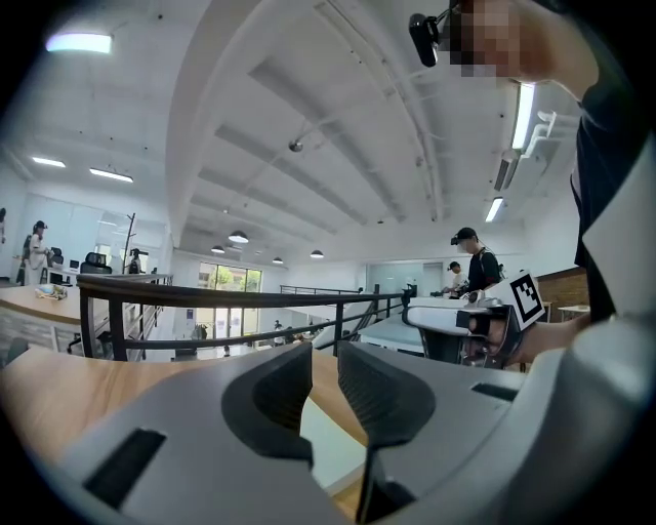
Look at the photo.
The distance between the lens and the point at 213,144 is 2.32 meters.
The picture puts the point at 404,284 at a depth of 5.95 meters.
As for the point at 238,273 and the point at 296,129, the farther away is the point at 238,273.
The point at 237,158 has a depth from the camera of 2.86 meters.
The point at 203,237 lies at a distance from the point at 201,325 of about 4.09 meters.
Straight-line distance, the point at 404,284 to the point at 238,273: 7.53 meters.
